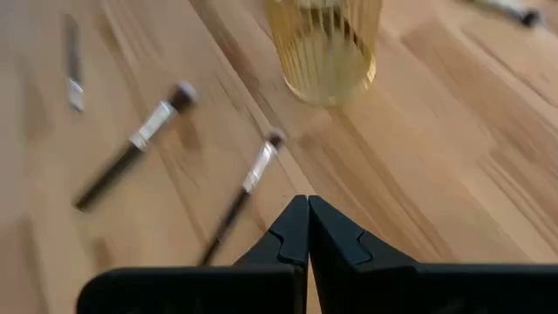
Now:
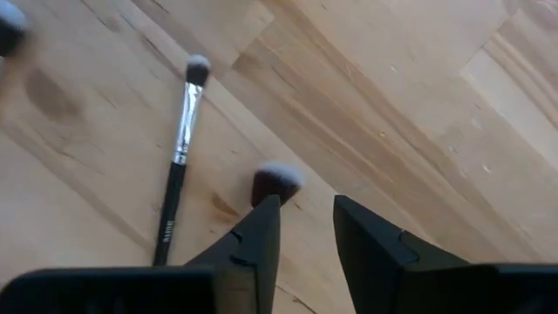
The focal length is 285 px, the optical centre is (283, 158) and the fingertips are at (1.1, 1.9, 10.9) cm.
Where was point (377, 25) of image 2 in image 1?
[399, 136]
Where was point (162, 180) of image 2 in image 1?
[231, 201]
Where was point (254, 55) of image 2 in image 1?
[312, 137]
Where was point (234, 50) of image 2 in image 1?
[301, 131]
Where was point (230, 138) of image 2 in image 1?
[283, 184]
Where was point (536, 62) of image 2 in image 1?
[522, 182]
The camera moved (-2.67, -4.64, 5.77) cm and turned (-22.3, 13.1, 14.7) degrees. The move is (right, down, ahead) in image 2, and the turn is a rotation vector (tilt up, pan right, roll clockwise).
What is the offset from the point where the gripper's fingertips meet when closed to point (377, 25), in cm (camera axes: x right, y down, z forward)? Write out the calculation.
In image 1: (399, 136)
Lens distortion: small
With the camera's turn undone = (399, 136) rotated by (22.3, -13.1, -14.7) degrees = (314, -3)
Parallax in x = 314 - 377 = -63 px
Pixels from centre = 314 - 283 = 31 px
Depth = (focal length * move right - pixels from centre * move ahead) / parallax = (285 * (-2.67) - 31 * 5.77) / (-63) = (-760.95 - 178.87) / (-63) = -939.82 / (-63) = 14.9 cm
Right of the camera = (x - centre x) * depth / focal length = (377 - 283) * 14.9 / 285 = 4.9 cm
Down from the camera = (y - centre y) * depth / focal length = (25 - 158) * 14.9 / 285 = -7.0 cm
From the fingertips = (right, down, depth) - fingertips = (4.9, -7.0, 14.9) - (1.1, 1.9, 10.9) = (3.8, -8.9, 4.0) cm
Would closing now pinch that exact spot? no
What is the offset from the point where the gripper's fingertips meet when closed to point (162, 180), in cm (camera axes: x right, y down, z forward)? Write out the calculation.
In image 1: (231, 201)
Lens distortion: small
With the camera's turn undone = (231, 201) rotated by (22.3, -13.1, -14.7) degrees = (158, 110)
Parallax in y = 110 - 180 = -70 px
Pixels from centre = 110 - 158 = -48 px
Depth = (focal length * move down - pixels from centre * move ahead) / parallax = (285 * (-4.64) - (-48) * 5.77) / (-70) = (-1322.4 - (-276.96)) / (-70) = -1045.44 / (-70) = 14.9 cm
Right of the camera = (x - centre x) * depth / focal length = (162 - 283) * 14.9 / 285 = -6.3 cm
Down from the camera = (y - centre y) * depth / focal length = (180 - 158) * 14.9 / 285 = 1.2 cm
From the fingertips = (right, down, depth) - fingertips = (-6.3, 1.2, 14.9) - (1.1, 1.9, 10.9) = (-7.4, -0.7, 4.0) cm
Would closing now pinch that exact spot? no
